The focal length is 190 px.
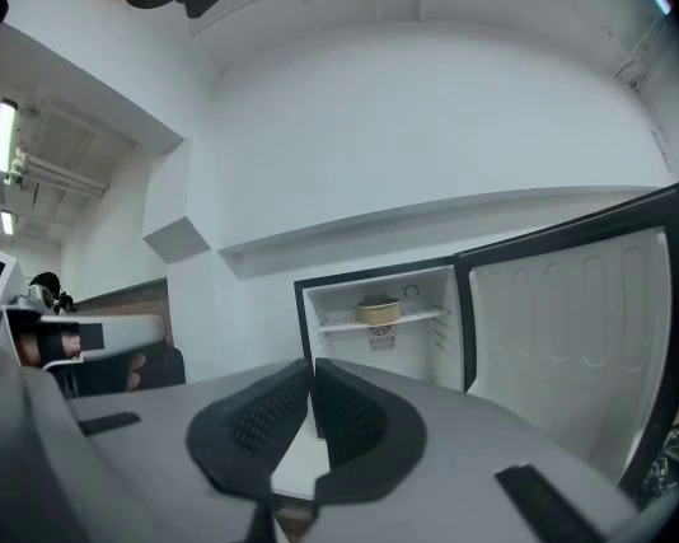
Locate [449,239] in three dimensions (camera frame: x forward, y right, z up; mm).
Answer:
(844, 516, 146)

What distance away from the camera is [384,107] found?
771 mm

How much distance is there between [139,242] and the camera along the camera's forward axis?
99.8 cm

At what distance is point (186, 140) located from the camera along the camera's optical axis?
2.390 feet

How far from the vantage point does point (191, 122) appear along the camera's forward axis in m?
0.765

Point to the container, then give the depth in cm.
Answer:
(379, 310), 48.5 cm

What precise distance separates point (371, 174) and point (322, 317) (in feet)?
1.983

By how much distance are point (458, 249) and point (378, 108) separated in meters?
0.778

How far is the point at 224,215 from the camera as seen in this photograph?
84.7 cm

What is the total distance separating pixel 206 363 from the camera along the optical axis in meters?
0.766

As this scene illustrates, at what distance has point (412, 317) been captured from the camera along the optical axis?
1.618 ft

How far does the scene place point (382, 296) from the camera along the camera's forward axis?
0.649 meters

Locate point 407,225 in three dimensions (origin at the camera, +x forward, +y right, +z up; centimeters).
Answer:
(87.3, 32.0, 21.2)

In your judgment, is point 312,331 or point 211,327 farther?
point 211,327

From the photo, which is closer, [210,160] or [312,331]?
[312,331]

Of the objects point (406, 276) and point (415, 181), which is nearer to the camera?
point (406, 276)

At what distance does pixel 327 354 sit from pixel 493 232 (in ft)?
3.103

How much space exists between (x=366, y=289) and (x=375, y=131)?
71.3 centimetres
